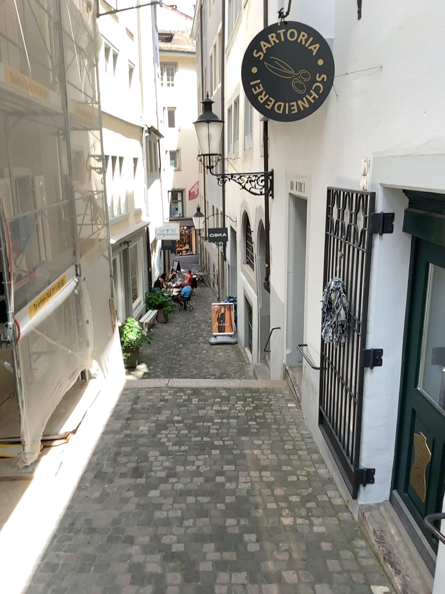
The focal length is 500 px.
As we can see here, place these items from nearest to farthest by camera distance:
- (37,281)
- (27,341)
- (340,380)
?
(340,380) < (27,341) < (37,281)

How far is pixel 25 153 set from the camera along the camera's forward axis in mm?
4152

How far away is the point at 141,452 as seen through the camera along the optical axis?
15.1ft

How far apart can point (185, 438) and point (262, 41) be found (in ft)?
11.7

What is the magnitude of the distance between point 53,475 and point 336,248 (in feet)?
9.73

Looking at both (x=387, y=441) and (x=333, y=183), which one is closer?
(x=387, y=441)

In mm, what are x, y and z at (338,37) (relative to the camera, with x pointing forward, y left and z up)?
(3512, -815, 1828)

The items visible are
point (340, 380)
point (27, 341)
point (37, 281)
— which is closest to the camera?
point (340, 380)

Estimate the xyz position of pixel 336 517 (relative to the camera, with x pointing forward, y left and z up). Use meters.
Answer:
(3.49, -0.79, -1.56)

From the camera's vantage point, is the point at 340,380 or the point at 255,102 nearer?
the point at 255,102

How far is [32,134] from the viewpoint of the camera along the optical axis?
170 inches

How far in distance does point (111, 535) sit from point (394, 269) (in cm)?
251

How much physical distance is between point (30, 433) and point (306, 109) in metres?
3.44

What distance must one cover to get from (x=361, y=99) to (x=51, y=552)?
344 centimetres

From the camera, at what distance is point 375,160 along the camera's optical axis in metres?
2.83

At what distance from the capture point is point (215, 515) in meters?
3.55

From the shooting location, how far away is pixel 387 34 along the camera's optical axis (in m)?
2.58

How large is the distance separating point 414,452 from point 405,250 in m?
1.22

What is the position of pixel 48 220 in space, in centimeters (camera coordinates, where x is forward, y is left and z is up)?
(476, 168, 72)

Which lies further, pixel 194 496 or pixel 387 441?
pixel 194 496

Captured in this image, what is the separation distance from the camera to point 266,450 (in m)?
4.65

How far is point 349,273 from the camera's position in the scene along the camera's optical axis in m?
3.40

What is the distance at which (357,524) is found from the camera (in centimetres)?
336
